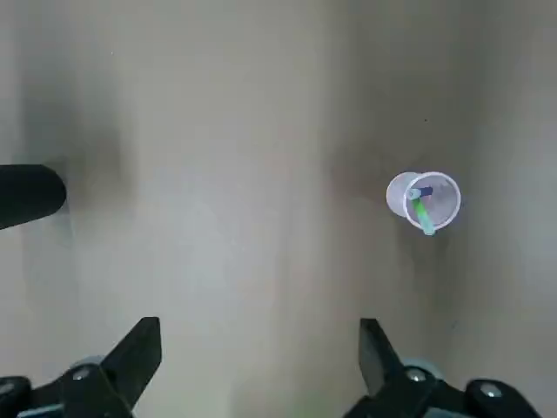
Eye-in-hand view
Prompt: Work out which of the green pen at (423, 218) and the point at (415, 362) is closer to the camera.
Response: the green pen at (423, 218)

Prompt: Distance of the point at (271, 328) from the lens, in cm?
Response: about 66 centimeters

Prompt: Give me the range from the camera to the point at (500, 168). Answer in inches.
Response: about 24 inches

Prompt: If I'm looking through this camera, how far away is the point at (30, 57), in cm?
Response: about 57 centimeters

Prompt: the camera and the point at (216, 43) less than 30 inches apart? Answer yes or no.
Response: yes

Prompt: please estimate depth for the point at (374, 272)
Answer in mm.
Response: about 641 millimeters

